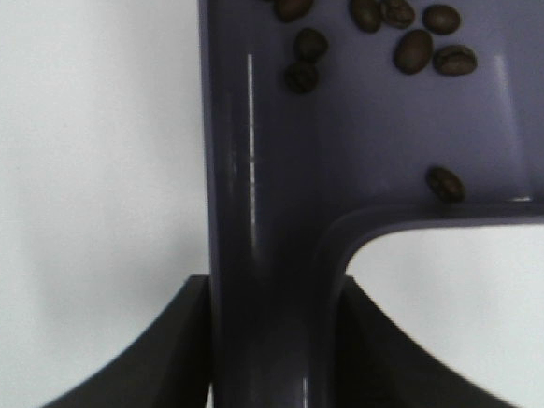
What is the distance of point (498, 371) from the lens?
0.195 metres

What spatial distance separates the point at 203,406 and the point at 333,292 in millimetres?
40

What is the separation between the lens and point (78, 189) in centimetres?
17.1

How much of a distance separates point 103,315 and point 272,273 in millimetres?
83

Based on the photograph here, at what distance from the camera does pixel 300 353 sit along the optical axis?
0.126m

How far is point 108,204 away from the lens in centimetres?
17.3

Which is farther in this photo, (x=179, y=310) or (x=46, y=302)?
(x=46, y=302)

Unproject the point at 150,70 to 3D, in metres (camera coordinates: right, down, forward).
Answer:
(-0.046, -0.050, 0.173)

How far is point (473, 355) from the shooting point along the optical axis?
0.193 meters

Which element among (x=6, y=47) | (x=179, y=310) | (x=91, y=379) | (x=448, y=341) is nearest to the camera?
(x=91, y=379)

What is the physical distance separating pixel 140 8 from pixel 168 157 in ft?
0.185

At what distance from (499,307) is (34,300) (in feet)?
0.598

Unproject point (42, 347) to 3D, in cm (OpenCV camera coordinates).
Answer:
(-8.4, 5.3, 17.3)

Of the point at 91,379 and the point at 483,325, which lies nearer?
the point at 91,379

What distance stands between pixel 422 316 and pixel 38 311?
5.80 inches

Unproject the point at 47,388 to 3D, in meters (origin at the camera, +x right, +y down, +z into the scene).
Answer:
(-0.083, 0.068, 0.174)

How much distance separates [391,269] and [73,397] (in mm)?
141

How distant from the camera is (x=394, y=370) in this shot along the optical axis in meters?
0.077

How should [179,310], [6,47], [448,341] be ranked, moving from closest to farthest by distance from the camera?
[179,310]
[6,47]
[448,341]

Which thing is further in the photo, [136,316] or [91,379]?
[136,316]

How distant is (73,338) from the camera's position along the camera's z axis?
0.570 ft

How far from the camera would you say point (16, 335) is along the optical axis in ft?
0.562

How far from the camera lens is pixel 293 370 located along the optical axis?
0.125m
